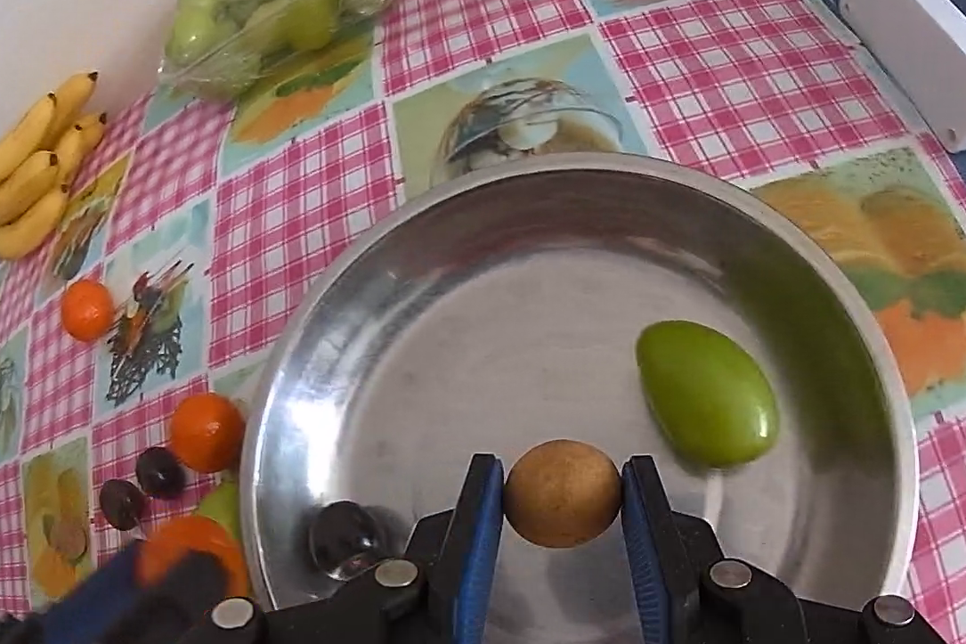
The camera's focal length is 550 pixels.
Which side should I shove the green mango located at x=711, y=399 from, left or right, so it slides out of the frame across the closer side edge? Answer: left
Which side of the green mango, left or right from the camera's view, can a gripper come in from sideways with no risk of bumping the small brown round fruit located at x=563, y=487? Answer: right
